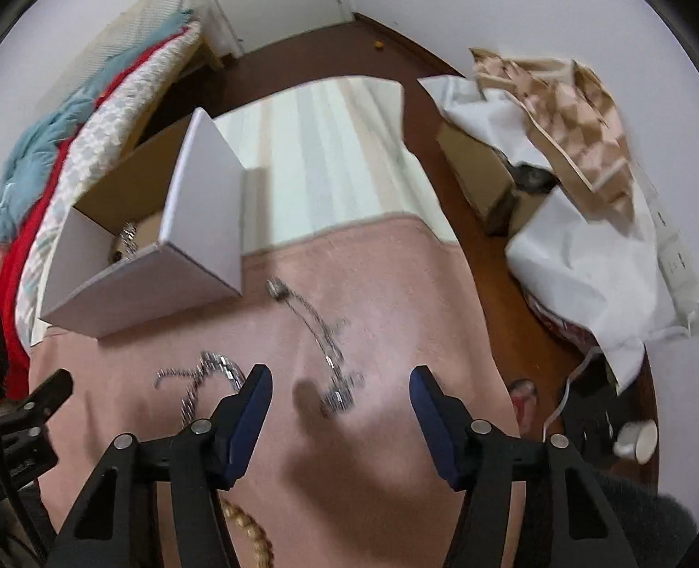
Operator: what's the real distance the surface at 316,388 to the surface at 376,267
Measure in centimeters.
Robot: Approximately 7.4 centimeters.
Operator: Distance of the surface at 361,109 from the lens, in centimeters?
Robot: Approximately 22.8 centimeters.
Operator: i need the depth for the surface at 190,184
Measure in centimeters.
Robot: Approximately 13.1 centimeters.
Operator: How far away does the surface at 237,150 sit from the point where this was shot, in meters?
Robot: Approximately 0.233 meters.
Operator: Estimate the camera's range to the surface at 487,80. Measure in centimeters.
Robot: Approximately 50.0 centimeters.
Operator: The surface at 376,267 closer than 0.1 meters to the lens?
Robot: No.
